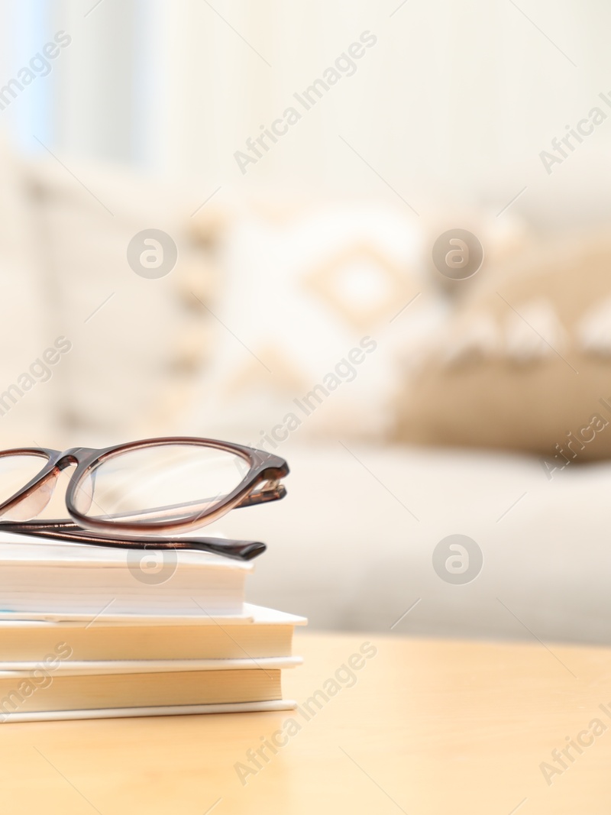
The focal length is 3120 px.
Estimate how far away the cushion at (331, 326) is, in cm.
218.0
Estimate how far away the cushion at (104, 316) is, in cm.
229.2
